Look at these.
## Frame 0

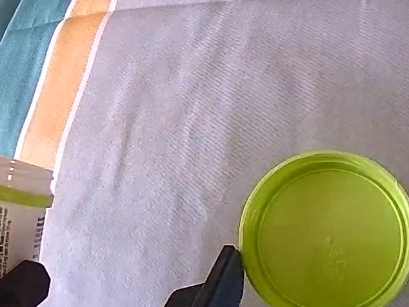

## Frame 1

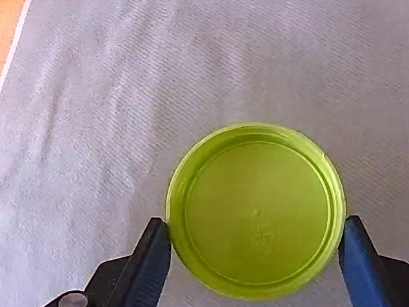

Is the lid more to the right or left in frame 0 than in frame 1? Right.
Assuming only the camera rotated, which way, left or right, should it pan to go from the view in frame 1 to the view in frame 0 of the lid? Left.
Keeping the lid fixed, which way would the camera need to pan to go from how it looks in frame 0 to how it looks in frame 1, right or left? Right.
